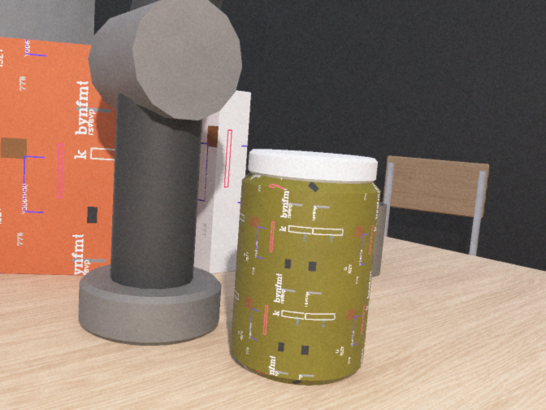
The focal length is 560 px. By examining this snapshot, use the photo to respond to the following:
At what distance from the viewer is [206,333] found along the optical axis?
1.358 ft

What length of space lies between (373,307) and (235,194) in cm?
18.3

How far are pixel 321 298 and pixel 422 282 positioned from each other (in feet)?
1.051

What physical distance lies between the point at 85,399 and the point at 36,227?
266 mm

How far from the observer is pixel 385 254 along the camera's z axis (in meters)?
0.757

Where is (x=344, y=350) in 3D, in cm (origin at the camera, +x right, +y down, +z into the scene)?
(4.4, 8.9, 34.4)

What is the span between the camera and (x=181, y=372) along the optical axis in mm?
345

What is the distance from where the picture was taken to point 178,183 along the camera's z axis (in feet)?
1.290

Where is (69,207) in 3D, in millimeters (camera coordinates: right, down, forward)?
(-195, 3, 525)

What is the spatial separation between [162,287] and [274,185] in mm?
127

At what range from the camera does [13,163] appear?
50.9 centimetres

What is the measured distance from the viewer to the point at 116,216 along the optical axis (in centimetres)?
39.9

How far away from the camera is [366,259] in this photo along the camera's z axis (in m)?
0.347

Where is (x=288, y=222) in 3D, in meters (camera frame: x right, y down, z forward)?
(0.009, 0.010, 0.327)

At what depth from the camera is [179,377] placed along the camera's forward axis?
13.32 inches

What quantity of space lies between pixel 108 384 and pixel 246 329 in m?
0.088

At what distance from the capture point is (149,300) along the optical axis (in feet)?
1.234
